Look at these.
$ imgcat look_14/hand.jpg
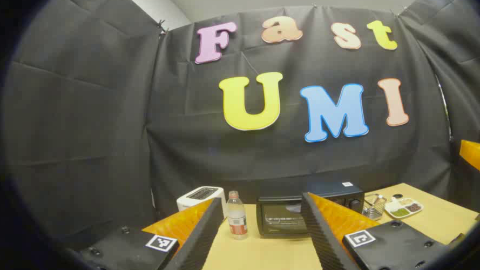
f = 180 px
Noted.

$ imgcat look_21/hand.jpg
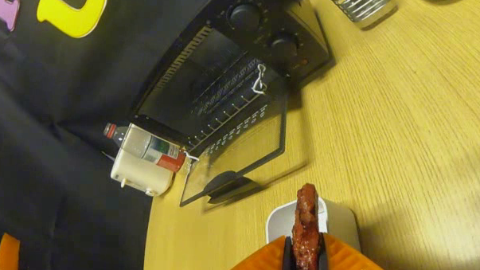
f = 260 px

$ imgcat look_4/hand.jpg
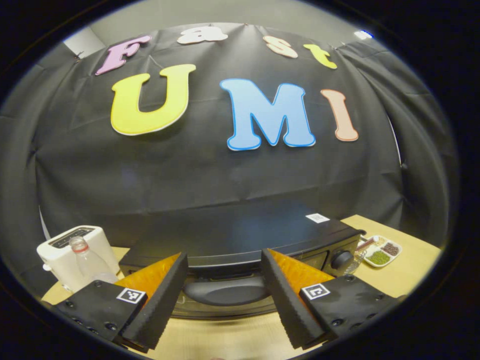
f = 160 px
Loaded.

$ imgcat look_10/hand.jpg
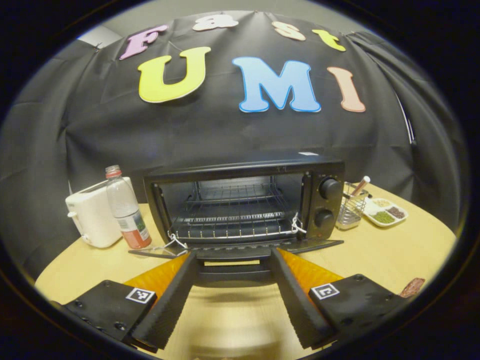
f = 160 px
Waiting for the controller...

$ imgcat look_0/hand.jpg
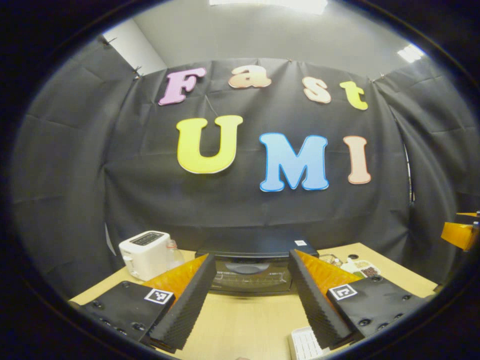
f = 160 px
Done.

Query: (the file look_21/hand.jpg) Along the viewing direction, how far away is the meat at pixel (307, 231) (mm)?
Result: roughly 114 mm
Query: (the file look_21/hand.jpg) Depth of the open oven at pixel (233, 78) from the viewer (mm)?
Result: roughly 476 mm
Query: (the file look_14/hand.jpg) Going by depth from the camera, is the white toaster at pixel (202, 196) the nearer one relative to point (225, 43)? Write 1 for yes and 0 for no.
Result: 1
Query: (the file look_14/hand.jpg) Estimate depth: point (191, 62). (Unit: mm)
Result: roughly 1068 mm
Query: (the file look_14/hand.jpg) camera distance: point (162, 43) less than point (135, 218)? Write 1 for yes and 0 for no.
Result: 0
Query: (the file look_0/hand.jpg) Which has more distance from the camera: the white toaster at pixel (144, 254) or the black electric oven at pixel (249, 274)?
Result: the white toaster
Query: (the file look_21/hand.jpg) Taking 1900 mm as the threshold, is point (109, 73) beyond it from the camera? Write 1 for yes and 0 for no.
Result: 0
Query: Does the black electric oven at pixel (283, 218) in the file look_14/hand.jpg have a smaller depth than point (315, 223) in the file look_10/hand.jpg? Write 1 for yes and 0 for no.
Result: 0
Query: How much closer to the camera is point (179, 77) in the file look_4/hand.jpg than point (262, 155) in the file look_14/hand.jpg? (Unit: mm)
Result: 439 mm
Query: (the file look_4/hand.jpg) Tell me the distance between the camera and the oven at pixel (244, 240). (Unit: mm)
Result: roughly 215 mm
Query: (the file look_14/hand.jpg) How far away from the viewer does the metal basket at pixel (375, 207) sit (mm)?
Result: roughly 472 mm
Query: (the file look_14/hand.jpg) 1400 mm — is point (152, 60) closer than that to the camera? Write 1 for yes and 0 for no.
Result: 1
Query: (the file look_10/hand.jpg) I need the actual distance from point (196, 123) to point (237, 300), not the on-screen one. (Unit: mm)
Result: roughly 634 mm
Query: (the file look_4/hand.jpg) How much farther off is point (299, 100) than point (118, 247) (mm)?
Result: roughly 117 mm
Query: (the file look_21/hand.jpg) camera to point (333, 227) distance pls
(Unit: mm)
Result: roughly 166 mm
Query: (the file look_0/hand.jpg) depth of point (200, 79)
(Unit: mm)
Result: roughly 864 mm
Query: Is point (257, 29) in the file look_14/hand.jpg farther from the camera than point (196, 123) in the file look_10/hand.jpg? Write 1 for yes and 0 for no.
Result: 1
